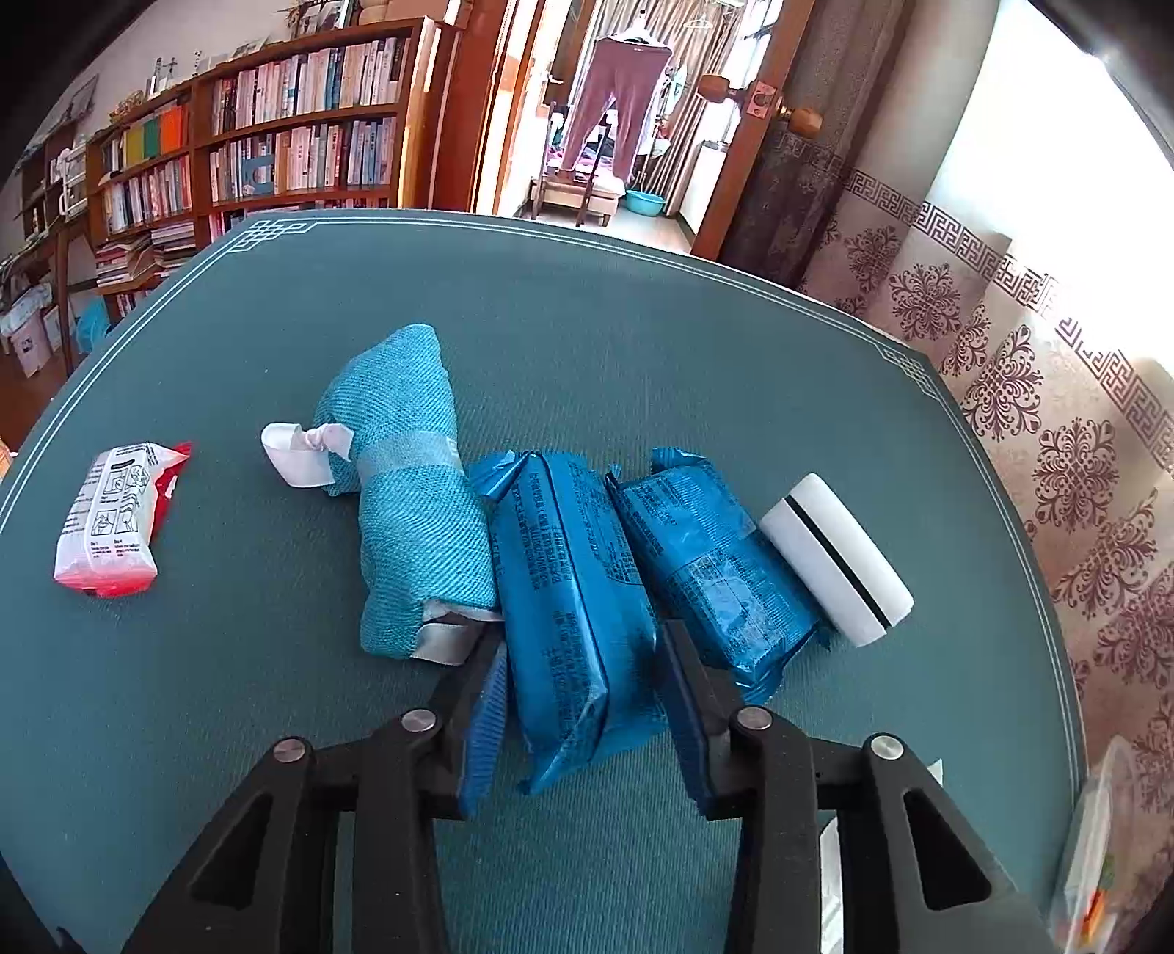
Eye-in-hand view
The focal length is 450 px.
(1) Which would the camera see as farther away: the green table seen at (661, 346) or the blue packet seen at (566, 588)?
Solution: the green table
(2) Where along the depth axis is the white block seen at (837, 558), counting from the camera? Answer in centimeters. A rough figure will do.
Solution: 13 cm
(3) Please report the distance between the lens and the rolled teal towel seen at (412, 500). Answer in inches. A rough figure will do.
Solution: 5 in
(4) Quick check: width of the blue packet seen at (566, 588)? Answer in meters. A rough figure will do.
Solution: 0.04 m
